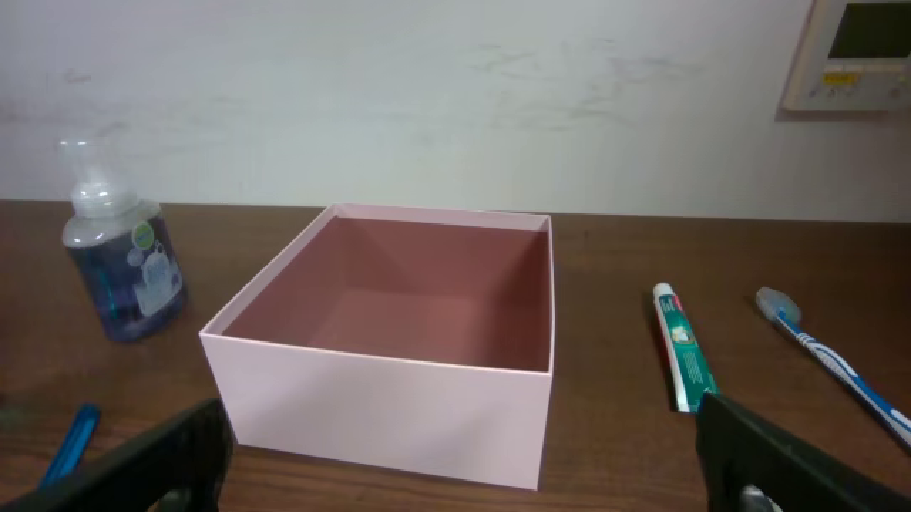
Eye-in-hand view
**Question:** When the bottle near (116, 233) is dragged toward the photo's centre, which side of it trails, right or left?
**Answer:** left

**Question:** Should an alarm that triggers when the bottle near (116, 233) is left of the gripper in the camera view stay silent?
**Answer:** no

